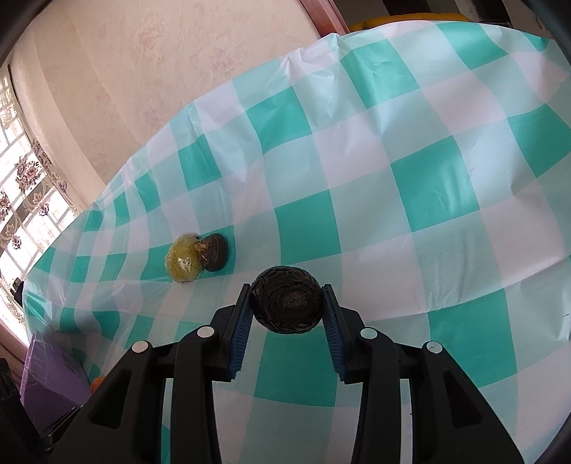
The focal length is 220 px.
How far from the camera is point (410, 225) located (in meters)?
0.139

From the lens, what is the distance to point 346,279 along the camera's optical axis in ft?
0.512

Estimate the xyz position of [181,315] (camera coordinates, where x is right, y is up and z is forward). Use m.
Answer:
(-0.115, -0.092, 0.215)

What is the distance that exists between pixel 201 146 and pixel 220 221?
0.307ft

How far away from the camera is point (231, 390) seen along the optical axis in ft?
0.426

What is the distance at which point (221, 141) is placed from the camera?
22.7 cm

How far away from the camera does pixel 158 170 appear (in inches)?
10.40

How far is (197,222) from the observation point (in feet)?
0.872

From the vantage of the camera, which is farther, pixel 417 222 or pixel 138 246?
pixel 138 246

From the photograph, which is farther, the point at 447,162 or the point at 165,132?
the point at 165,132

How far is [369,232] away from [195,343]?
137 mm

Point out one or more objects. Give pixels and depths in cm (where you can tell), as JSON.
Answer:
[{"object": "dark wrinkled fruit", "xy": [287, 304], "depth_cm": 10.7}, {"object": "bright window", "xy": [18, 213]}]

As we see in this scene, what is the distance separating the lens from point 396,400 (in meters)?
0.044

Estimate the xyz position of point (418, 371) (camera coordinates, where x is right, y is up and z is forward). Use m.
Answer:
(0.050, -0.053, 0.060)

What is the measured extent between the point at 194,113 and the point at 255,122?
3.31 inches

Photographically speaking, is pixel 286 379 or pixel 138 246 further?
pixel 138 246

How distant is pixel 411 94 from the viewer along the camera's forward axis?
13.8 centimetres

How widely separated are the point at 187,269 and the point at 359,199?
0.198 m
